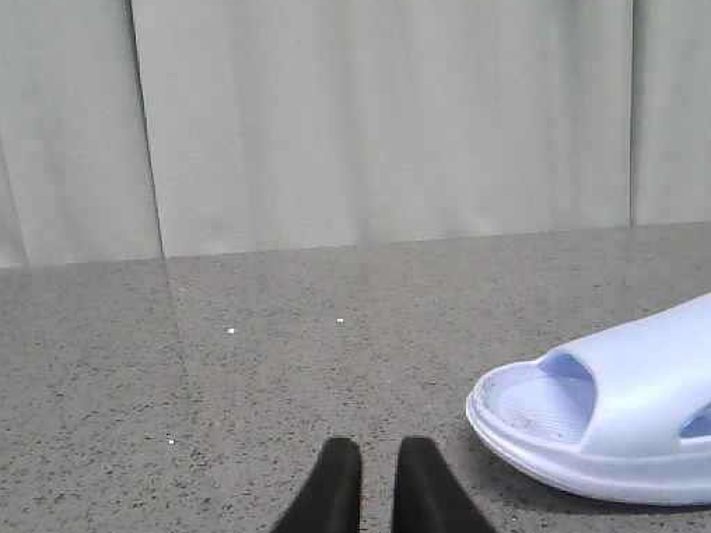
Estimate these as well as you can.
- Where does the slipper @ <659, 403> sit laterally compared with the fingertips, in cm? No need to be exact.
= 11 right
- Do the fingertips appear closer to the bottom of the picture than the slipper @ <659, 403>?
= yes
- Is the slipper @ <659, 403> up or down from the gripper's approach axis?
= down
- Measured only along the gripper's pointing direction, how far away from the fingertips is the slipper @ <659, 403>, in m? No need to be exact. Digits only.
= 0.13
